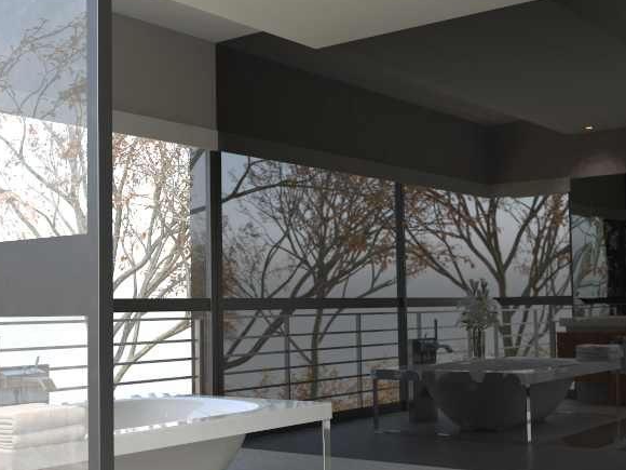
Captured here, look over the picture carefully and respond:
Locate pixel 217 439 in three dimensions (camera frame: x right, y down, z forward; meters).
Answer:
(-0.46, 0.98, 4.58)

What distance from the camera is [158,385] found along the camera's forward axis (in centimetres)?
841

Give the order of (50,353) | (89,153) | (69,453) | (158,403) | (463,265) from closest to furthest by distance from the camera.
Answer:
(89,153)
(69,453)
(50,353)
(158,403)
(463,265)

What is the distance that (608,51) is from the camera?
5381mm

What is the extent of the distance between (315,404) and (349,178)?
1998 mm

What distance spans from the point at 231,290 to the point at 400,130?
1788mm

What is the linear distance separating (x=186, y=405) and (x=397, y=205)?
189 centimetres

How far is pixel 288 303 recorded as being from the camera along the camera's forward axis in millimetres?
6676

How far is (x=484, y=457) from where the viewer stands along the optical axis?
225 inches

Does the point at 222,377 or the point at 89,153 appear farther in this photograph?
the point at 222,377

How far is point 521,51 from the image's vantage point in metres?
5.70

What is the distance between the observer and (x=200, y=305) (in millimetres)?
6968

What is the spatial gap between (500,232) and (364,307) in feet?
3.55

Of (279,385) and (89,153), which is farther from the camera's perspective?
(279,385)

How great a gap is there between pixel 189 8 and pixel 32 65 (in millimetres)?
3178

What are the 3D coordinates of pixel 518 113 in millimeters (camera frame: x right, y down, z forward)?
(1221, -717, 5694)

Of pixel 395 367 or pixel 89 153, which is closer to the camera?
pixel 89 153

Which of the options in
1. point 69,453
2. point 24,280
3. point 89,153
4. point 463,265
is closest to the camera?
point 89,153

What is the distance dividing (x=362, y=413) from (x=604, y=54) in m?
2.69

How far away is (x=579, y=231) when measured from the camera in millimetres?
5431

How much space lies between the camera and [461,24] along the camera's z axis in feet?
19.6

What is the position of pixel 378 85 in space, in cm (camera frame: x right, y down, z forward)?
(43, -98, 631)

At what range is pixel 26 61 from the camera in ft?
11.0
